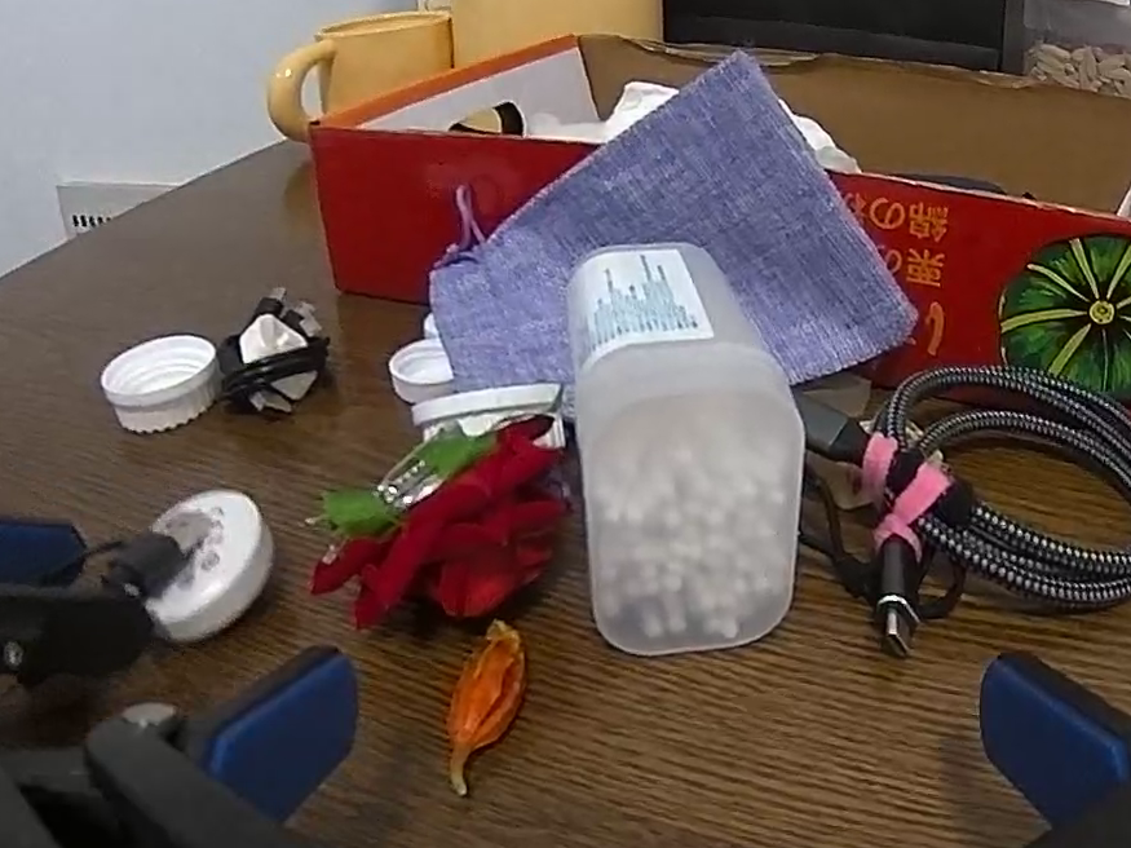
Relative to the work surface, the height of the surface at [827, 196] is 0.067 m.
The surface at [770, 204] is 0.062 m above the work surface.
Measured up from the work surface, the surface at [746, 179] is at 0.068 m.
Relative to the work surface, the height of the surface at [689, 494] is 0.042 m.
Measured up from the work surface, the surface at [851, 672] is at 0.000 m.
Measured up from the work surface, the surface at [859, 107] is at 0.045 m.
